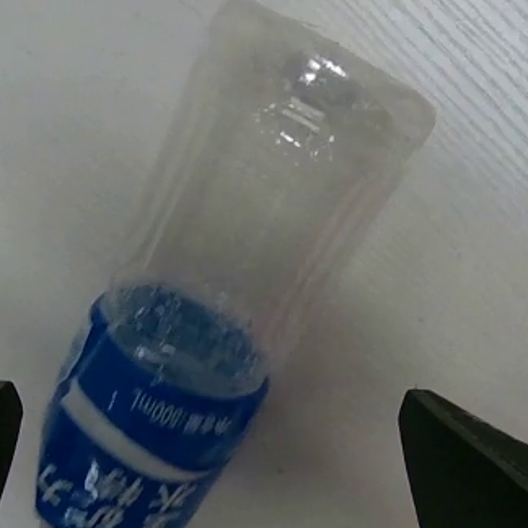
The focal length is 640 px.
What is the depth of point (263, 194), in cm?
21.6
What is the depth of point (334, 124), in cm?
20.6
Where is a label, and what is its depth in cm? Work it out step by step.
Position in the image: (139, 445)
Edge pixels: (51, 405), (213, 482)
Size in pixels = sqrt((213 - 51)^2 + (482 - 405)^2) = 179 px
Actual size: about 5.5 cm
Distance = focal length * actual size / size in pixels = 640 * 5.5 / 179 = 19.7 cm
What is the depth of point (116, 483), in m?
0.18
